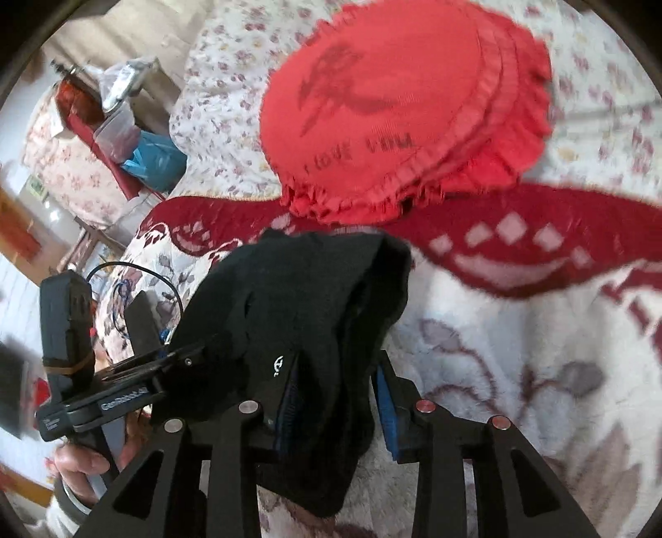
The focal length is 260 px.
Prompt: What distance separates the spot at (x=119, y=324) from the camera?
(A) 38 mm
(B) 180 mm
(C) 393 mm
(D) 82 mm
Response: C

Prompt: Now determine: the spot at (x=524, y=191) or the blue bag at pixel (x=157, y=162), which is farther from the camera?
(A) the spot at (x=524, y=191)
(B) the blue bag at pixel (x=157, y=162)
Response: B

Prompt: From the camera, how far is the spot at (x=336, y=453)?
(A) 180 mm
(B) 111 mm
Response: B

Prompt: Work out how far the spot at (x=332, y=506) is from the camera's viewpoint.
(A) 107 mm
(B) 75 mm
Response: A

